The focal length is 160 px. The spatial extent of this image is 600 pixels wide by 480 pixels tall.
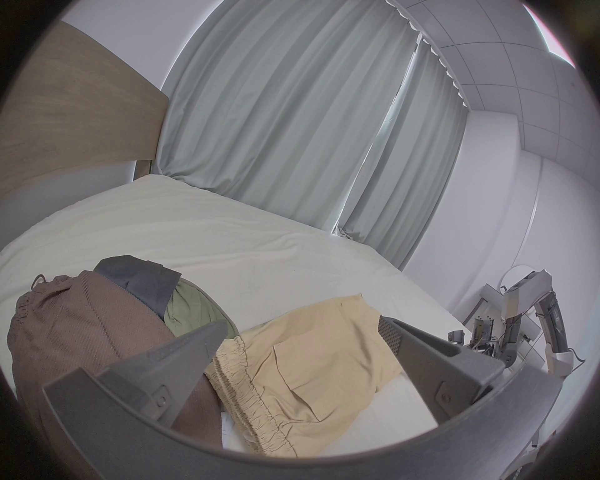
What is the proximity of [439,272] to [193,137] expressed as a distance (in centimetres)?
265.3

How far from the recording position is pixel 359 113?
0.993 meters

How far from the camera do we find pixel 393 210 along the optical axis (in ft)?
4.931

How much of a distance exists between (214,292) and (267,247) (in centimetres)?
30.6

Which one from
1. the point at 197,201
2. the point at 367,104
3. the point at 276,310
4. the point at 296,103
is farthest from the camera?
the point at 367,104

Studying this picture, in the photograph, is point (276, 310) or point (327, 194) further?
point (327, 194)

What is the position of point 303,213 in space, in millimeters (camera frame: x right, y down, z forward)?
(32, -214, 1267)

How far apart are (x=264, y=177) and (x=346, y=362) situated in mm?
1082

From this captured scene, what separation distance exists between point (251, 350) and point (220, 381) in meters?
0.050

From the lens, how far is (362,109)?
981mm

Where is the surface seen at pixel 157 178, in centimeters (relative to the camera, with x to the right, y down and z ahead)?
(-77.3, -33.5, 67.0)

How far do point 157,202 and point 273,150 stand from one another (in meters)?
0.756

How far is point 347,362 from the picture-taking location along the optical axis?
23.3 cm

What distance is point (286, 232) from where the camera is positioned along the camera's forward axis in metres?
0.850

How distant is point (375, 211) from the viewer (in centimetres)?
144.2

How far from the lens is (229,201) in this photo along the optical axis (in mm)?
929

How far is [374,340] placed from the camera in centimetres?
32.1

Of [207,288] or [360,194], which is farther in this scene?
[360,194]

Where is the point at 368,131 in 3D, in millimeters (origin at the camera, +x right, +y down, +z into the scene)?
(547, -867, 1074)

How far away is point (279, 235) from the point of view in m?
0.753

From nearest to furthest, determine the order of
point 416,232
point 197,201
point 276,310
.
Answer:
point 276,310 < point 197,201 < point 416,232

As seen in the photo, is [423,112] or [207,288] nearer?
[207,288]

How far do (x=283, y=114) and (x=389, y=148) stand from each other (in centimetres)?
94.0
